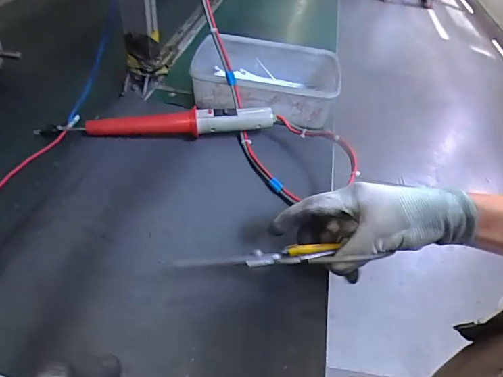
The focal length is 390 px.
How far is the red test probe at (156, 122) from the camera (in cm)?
52.2
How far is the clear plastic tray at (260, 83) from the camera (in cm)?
61.7
